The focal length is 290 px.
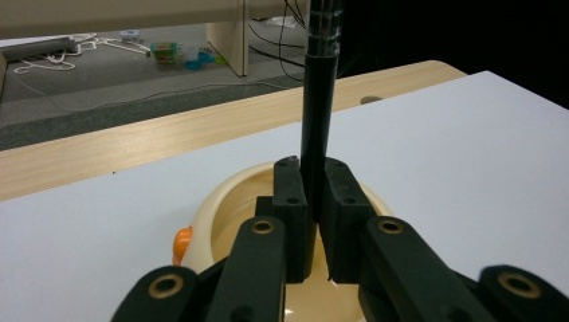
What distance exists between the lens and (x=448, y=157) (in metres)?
0.330

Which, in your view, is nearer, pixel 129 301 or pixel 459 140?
pixel 129 301

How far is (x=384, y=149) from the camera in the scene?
0.329 m

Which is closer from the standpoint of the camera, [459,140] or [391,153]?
[391,153]

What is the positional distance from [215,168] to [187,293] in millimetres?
233

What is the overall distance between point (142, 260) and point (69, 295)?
46mm

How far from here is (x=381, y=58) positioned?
128.0 centimetres

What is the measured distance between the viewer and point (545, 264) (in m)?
0.241

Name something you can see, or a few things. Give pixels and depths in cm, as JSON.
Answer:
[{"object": "slim black pen", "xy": [316, 121], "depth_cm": 8.7}]

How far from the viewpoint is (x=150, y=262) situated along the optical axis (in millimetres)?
210

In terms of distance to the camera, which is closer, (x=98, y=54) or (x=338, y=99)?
(x=338, y=99)

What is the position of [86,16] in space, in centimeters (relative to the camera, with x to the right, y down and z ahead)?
(-85.6, -62.7, 125.0)

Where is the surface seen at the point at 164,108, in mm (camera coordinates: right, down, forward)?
(-618, -276, 1497)

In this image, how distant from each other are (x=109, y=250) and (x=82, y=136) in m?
0.180

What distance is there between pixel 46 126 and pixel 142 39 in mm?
1026

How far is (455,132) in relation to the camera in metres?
0.368

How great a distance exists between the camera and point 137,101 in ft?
4.980

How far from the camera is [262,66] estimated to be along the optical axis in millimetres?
1908
